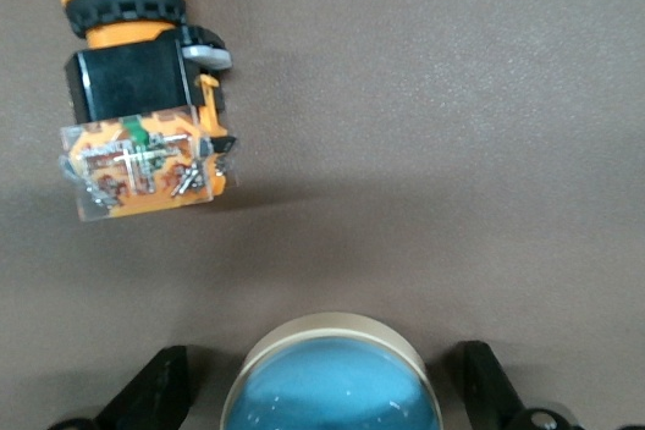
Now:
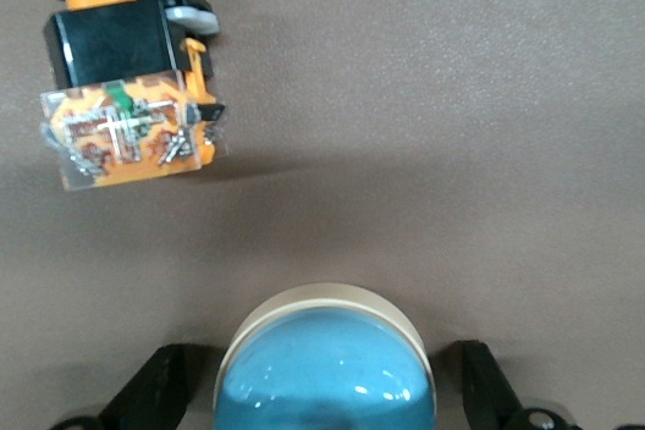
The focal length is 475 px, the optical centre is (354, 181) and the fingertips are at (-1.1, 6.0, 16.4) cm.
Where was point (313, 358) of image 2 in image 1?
[320, 388]
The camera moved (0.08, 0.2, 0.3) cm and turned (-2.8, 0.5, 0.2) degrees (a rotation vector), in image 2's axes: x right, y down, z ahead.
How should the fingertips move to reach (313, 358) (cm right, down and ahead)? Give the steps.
Match in image 1: (320, 388)
Lens distortion: small
Without the rotation = (320, 388) rotated by (2.8, -0.5, -0.2) degrees = (317, 361)
Disparity in x = 317 - 313 = 4 px, too small to triangulate
Estimated depth ~ 11.3 cm
Right of the camera = (x - centre x) * depth / focal length = (313 - 354) * 11.3 / 475 = -1.0 cm
Down from the camera = (y - centre y) * depth / focal length = (358 - 181) * 11.3 / 475 = 4.2 cm
Offset = (right, down, depth) - fingertips = (-1.0, 4.2, 11.3) - (-1.1, 6.0, 16.4) = (0.1, -1.8, -5.1) cm
Between the fingers? no
